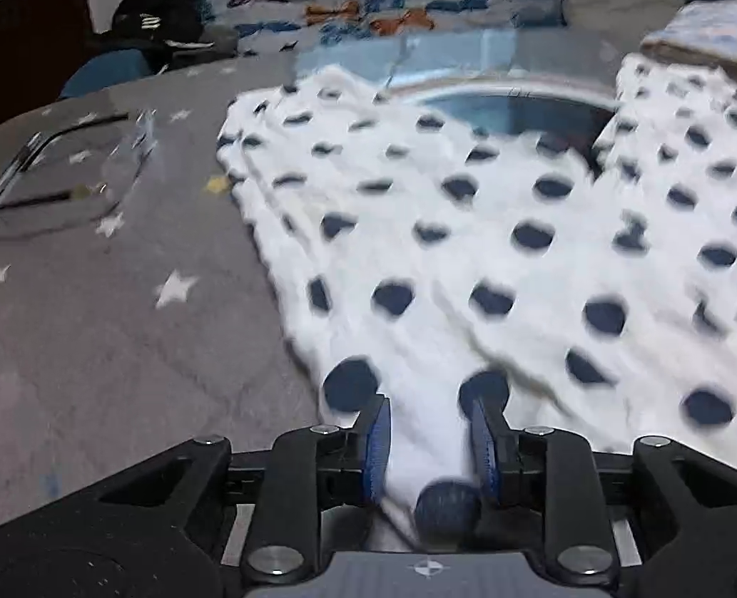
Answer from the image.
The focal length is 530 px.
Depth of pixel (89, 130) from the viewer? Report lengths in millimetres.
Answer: Approx. 469 millimetres
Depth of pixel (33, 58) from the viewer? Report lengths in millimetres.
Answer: Approx. 1921 millimetres
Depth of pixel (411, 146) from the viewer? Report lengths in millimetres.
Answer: Approx. 355 millimetres
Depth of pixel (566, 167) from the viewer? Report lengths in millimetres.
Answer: Approx. 303 millimetres
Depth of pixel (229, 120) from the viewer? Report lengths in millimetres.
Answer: Approx. 397 millimetres
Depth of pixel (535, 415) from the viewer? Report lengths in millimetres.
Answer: Approx. 169 millimetres
